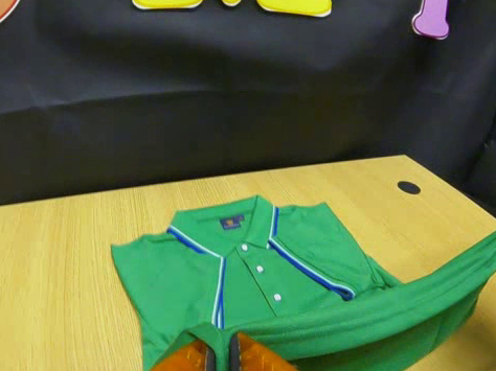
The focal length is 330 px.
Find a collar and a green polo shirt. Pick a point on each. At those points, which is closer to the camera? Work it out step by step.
Collar: at (196, 224), depth ≈ 46.9 cm
Green polo shirt: at (256, 269), depth ≈ 39.7 cm
Compare the depths: 39.7 < 46.9
Closer: green polo shirt
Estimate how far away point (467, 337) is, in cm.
29.9
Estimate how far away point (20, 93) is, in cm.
40.7
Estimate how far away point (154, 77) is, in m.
0.474
